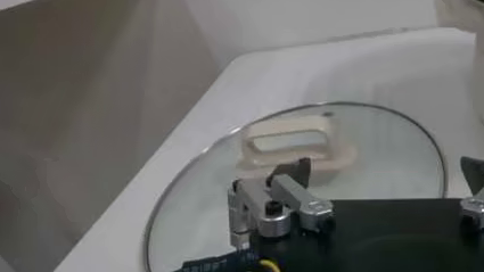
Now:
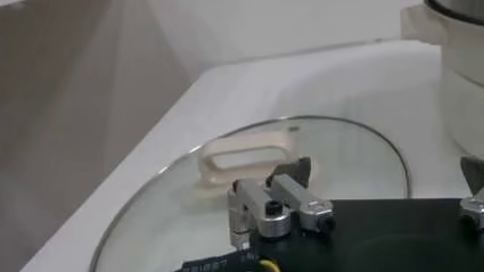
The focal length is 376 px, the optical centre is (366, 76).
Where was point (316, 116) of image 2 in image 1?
[348, 103]
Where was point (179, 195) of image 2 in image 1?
[220, 175]
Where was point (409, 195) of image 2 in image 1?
[445, 179]
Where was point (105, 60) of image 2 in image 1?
[140, 47]
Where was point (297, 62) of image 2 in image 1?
[326, 50]
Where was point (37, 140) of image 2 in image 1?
[76, 123]
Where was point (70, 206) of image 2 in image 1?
[106, 187]
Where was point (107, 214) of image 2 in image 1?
[153, 192]
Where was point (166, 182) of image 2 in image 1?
[207, 164]
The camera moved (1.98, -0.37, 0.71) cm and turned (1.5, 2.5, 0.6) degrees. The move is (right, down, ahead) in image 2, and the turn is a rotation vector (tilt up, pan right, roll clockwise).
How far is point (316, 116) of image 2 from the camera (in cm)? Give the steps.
In image 1: (348, 103)
Lens distortion: small
Without the rotation = (348, 103) rotated by (-1.5, -2.5, -0.6) degrees = (332, 113)
Shift in x = 332 - 316 = 16 px
Pixels from centre = 332 - 366 = -34 px
Depth = (focal length * move right - pixels from centre * move ahead) / shift = (376 * 1.98 - (-34) * 0.71) / 16 = (744.48 - (-24.14)) / 16 = 768.62 / 16 = 48.0 cm
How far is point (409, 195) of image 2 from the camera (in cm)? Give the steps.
In image 1: (445, 179)
Lens distortion: small
Without the rotation = (445, 179) rotated by (-1.5, -2.5, -0.6) degrees = (430, 188)
Shift in x = 430 - 409 = 21 px
Pixels from centre = 430 - 366 = 64 px
Depth = (focal length * move right - pixels from centre * move ahead) / shift = (376 * 1.98 - 64 * 0.71) / 21 = (744.48 - 45.44) / 21 = 699.04 / 21 = 33.3 cm
